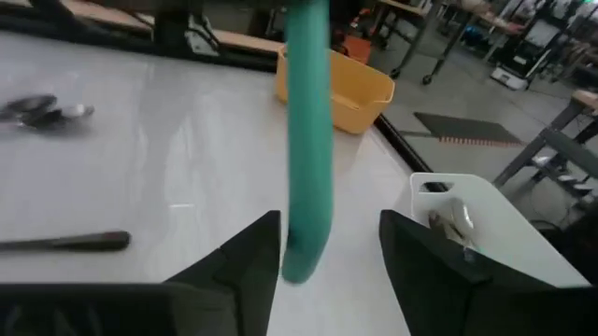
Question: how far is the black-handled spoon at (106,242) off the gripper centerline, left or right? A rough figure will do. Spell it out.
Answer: seven inches to the left

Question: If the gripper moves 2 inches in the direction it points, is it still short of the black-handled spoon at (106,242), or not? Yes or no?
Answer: yes

